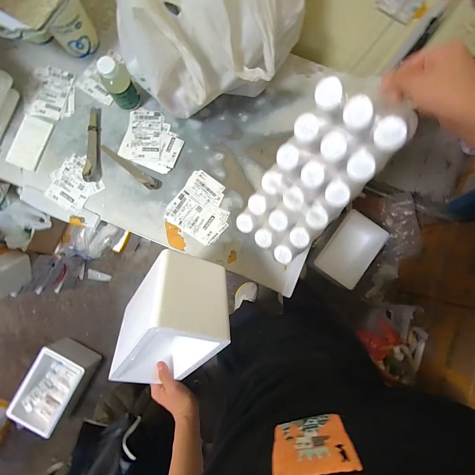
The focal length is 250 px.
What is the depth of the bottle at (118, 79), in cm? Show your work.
Endpoints: (104, 55), (131, 110)
Real span ≈ 14.4 cm
Span in pixels = √((131 - 104)² + (110 - 55)²) = 61 px
Depth = focal length × real span / span in pixels = 250 × 14.4 / 61 = 59.0 cm
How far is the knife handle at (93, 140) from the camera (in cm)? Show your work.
Endpoints: (92, 107), (92, 182)
Real span ≈ 19.1 cm
Span in pixels = 182 - 107 = 75 px
Depth = focal length × real span / span in pixels = 250 × 19.1 / 75 = 63.7 cm
